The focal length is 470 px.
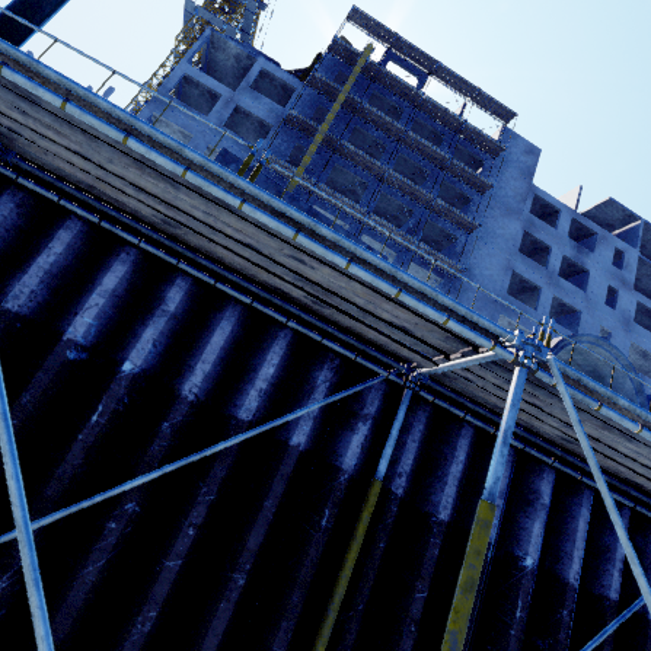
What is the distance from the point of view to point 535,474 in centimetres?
478

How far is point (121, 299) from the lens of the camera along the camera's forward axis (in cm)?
392

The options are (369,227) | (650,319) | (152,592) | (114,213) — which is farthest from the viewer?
(650,319)

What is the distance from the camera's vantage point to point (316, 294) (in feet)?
12.3

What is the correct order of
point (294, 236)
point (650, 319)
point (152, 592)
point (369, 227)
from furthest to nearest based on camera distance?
point (650, 319) > point (369, 227) > point (152, 592) > point (294, 236)

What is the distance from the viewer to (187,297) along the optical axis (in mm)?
4049

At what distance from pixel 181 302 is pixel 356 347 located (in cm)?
168

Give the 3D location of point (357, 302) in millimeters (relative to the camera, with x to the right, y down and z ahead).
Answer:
(248, -189, 3592)

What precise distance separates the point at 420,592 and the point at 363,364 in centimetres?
195

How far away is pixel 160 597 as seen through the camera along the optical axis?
3.51 metres

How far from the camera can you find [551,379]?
2998 mm

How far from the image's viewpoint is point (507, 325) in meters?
36.9

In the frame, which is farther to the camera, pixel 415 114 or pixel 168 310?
pixel 415 114

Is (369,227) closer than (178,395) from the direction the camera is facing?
No

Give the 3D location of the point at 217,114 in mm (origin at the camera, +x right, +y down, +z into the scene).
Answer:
(-7367, -14492, 30899)

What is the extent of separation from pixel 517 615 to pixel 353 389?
2480mm

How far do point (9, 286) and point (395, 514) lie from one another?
3695 millimetres

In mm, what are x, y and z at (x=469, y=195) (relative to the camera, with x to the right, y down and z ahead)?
(11472, -10380, 36323)

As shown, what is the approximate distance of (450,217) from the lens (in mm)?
34341

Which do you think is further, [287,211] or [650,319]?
[650,319]

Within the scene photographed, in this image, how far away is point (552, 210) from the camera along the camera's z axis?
40274 millimetres

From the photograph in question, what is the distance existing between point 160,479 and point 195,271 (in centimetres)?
168

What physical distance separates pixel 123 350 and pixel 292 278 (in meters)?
1.51
